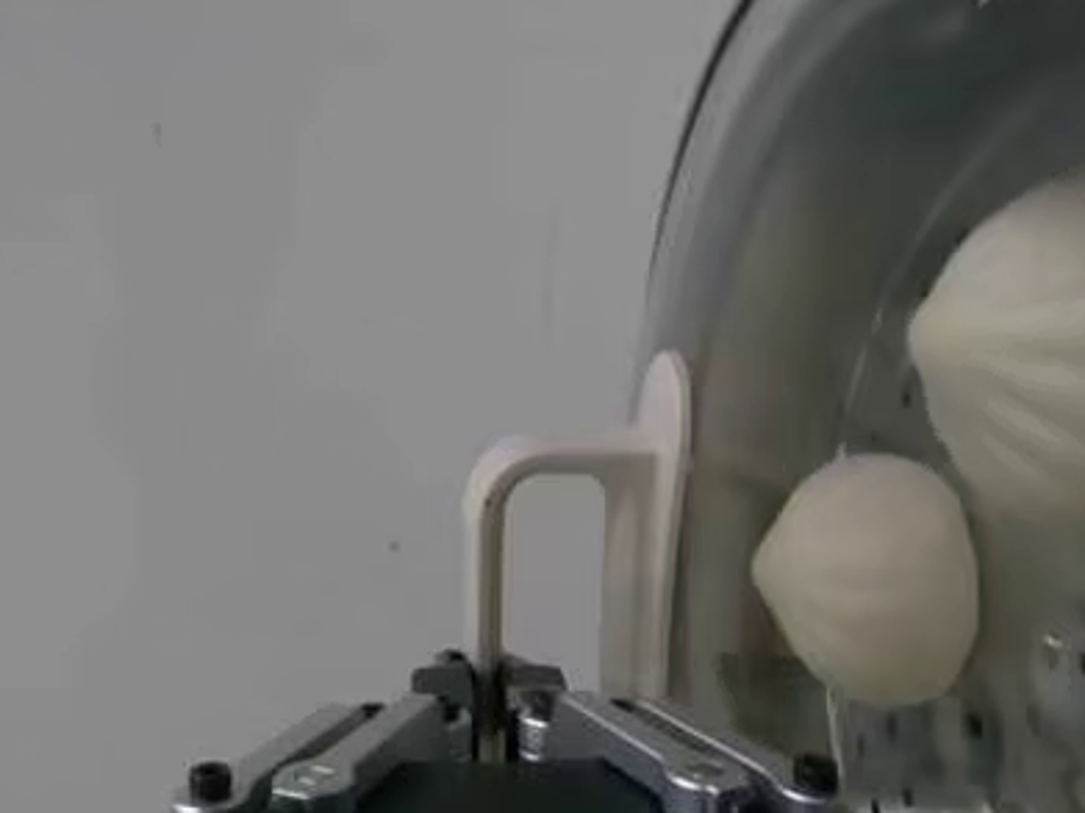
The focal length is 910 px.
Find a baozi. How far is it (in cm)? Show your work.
Location: (867, 556)
Opposite edges: (864, 456), (864, 700)
Apparent span = 700 - 456 = 244 px
Real span ≈ 7.4 cm
Depth = focal length · real span / apparent span = 910 · 7.4 / 244 = 27.6 cm
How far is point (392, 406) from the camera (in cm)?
52.0
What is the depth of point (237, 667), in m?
0.546
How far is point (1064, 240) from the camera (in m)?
0.175
